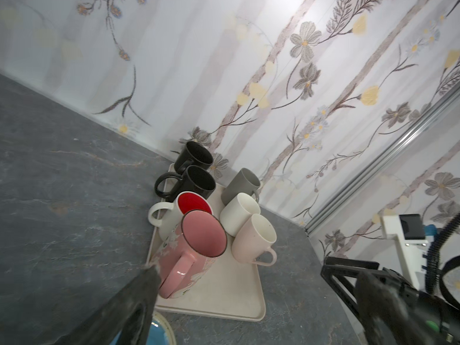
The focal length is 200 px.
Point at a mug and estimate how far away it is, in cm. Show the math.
Position in the image: (189, 252)
Edges: (167, 238), (205, 272)
Apparent size = √((205 − 167)² + (272 − 238)²) = 51 px
Actual size ≈ 7.6 cm
Depth = focal length × actual size / apparent size = 200 × 7.6 / 51 = 29.8 cm
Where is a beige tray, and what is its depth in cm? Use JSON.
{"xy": [227, 294], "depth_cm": 41.0}
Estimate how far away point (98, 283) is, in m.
0.28
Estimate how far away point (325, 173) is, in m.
0.88
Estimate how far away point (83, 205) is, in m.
0.34
